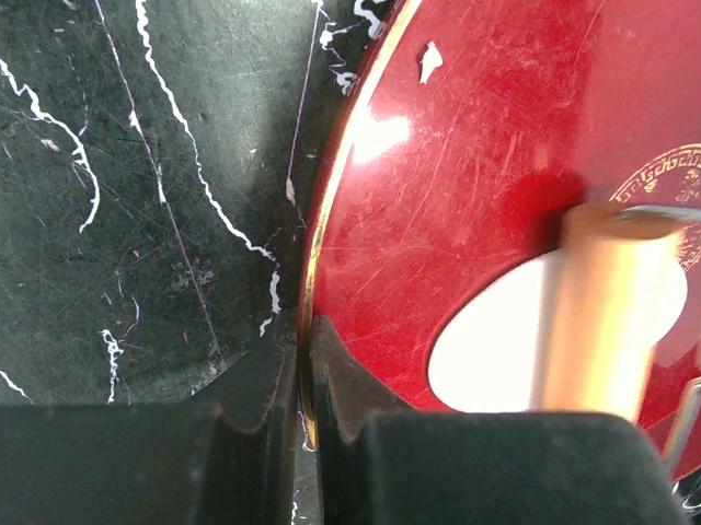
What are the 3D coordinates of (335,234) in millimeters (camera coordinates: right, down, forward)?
(-4, -8, 134)

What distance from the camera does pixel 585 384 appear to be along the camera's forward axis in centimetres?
16.8

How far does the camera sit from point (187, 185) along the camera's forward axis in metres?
0.117

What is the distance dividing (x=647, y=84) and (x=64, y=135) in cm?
16.5

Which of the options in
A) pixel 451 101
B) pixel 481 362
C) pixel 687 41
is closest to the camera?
pixel 451 101

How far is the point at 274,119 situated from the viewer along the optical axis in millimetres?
117

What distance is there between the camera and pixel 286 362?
0.100m

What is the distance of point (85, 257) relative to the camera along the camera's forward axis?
11.5 centimetres

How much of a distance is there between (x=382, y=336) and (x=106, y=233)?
9.1cm

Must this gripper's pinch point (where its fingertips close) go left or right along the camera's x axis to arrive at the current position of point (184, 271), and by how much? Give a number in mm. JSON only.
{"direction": "left", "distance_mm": 31}

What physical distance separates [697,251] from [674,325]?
0.040 m

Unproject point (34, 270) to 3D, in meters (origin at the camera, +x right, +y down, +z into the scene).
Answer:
(-0.079, 0.002, 0.112)

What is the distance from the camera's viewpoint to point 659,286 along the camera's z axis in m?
0.152

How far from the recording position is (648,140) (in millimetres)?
164

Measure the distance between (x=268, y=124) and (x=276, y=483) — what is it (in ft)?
0.281

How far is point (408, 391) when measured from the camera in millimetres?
178

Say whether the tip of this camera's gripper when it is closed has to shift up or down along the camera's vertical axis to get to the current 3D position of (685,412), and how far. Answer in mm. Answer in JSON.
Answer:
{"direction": "down", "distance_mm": 63}

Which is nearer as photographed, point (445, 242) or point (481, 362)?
point (445, 242)

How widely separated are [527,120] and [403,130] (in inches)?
1.59

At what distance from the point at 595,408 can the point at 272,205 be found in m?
0.132

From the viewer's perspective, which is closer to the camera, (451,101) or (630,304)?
(451,101)

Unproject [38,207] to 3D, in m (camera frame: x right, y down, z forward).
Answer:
(-0.073, -0.013, 0.105)

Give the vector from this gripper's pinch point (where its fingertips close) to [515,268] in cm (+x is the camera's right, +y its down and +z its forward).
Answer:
(7.2, -1.7, 2.0)

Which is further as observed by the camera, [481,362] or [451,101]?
[481,362]

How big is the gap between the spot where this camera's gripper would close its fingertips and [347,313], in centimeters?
1.4

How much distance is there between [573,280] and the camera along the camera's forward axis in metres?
0.161

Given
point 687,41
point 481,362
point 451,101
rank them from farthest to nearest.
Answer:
point 481,362 > point 687,41 > point 451,101
